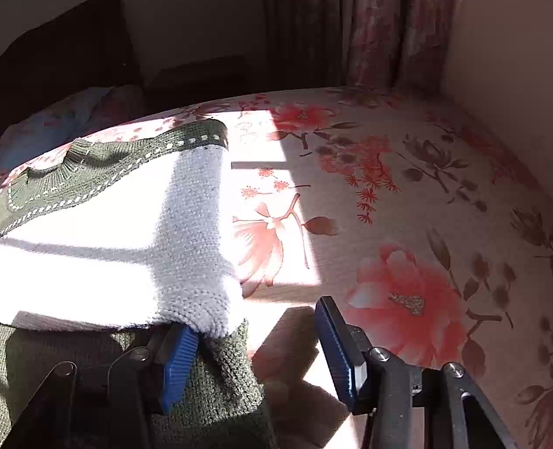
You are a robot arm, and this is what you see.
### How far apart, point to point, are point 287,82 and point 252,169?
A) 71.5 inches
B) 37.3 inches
B) 37.3 inches

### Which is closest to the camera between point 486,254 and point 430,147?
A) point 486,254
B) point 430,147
A) point 486,254

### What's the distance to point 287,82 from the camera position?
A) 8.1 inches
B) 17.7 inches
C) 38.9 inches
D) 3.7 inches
C) 38.9 inches

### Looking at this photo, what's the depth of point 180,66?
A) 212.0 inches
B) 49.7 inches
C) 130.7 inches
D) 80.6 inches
B) 49.7 inches

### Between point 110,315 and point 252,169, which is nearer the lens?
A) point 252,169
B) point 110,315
B) point 110,315

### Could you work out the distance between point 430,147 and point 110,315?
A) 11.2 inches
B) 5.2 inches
A) 11.2 inches

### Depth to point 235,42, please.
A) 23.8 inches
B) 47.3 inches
B) 47.3 inches

